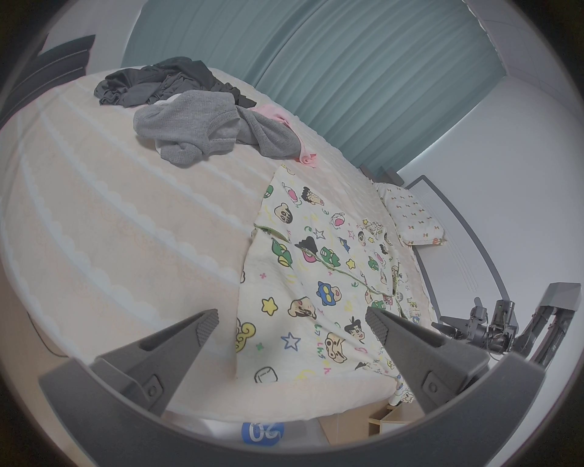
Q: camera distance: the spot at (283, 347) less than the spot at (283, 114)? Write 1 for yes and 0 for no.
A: 1
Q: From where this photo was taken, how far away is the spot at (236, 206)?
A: about 23.7 cm
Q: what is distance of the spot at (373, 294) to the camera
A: about 33.3 cm
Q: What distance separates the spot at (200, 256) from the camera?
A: about 16.3 cm
